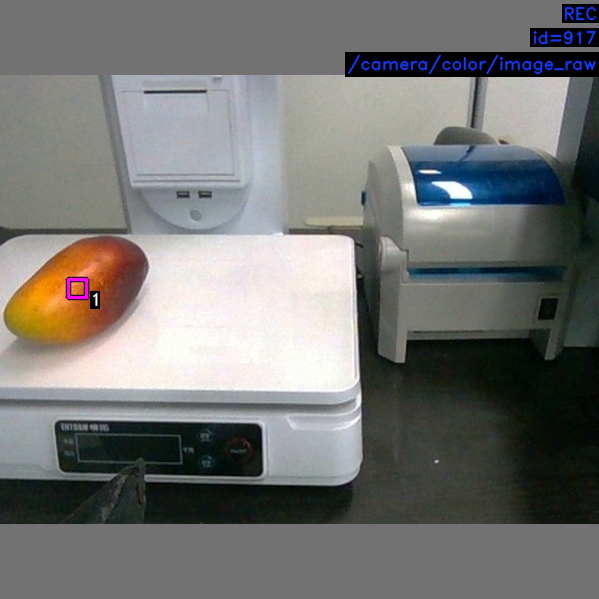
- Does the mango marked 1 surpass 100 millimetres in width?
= No
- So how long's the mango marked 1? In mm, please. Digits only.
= 102
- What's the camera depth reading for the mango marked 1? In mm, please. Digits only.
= 377
